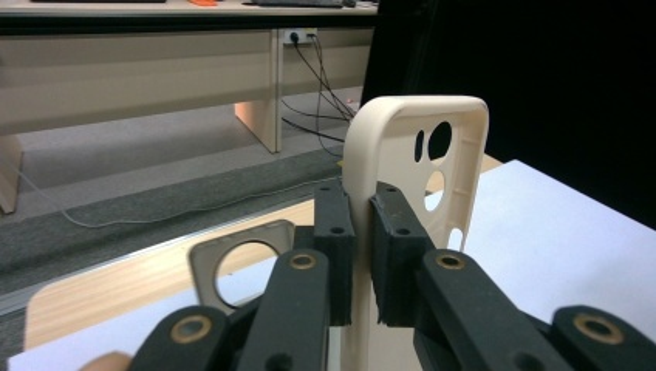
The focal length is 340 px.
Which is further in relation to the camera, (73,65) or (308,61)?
(308,61)

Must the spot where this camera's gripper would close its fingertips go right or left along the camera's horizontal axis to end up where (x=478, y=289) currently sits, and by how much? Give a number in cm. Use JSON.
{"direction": "right", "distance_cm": 1.8}

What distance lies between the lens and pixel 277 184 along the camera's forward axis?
1.658 m

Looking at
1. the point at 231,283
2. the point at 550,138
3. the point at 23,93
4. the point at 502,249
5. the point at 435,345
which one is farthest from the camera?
the point at 23,93

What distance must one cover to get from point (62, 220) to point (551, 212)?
164.4 centimetres

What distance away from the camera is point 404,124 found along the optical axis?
14.1 centimetres

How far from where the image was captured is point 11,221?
1.310m

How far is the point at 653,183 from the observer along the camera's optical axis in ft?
2.897

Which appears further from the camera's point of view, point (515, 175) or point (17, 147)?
point (17, 147)

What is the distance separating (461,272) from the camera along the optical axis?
0.221 ft

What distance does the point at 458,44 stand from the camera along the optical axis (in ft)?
4.234

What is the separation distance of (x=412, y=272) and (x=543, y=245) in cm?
49.5

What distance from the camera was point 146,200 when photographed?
1482mm

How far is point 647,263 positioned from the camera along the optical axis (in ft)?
1.513

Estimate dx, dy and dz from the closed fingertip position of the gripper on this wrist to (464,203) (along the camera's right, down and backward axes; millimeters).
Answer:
(76, 4, -96)

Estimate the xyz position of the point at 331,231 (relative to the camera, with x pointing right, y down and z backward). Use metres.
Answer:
(0.001, 0.011, -0.083)

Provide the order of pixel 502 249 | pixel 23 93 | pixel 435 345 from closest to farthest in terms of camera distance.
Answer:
pixel 435 345
pixel 502 249
pixel 23 93

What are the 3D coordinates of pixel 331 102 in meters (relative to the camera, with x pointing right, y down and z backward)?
(0.025, -0.508, -2.059)

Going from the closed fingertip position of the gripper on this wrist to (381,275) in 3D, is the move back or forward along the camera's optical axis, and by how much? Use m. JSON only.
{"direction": "back", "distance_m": 0.027}

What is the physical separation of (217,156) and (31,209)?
2.644ft

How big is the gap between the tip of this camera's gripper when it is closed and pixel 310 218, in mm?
396

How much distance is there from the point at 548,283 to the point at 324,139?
1.727 metres

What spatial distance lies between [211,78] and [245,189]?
525 millimetres

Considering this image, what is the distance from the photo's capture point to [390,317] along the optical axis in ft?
0.272

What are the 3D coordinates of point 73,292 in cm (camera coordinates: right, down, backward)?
(-28.4, 12.0, -37.2)

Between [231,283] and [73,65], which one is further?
[73,65]

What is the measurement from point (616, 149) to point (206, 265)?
1.153 m
